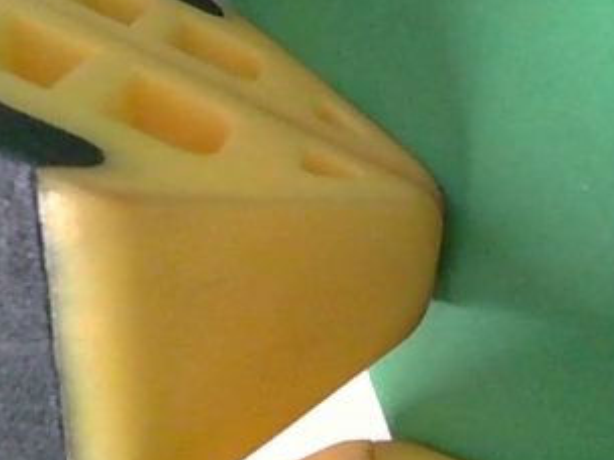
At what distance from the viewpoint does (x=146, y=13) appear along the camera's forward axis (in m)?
0.083

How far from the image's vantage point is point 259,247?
0.061 m

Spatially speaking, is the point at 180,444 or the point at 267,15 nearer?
the point at 180,444

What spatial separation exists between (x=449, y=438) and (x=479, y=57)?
0.041m

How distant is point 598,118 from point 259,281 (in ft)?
0.101

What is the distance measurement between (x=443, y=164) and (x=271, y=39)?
0.092 ft

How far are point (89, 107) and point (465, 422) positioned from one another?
0.050 m

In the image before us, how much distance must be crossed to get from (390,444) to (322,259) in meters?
0.032

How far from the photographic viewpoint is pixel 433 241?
0.251 feet

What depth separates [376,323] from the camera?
0.247ft

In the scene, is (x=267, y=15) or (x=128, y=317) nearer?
(x=128, y=317)

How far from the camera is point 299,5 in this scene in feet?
0.296

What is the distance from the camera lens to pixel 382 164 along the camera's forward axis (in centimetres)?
7.7

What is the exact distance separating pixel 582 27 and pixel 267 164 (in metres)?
0.029

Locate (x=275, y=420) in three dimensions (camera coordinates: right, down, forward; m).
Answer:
(-0.003, 0.017, 0.072)

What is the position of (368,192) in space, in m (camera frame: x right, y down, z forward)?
(0.005, -0.003, 0.069)

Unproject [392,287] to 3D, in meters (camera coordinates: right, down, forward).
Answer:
(0.008, 0.005, 0.075)

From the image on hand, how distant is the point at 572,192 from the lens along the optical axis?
6.8cm

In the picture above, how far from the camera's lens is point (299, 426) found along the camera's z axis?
11.2 cm

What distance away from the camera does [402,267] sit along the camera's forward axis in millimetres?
74

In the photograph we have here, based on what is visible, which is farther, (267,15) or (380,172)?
(267,15)
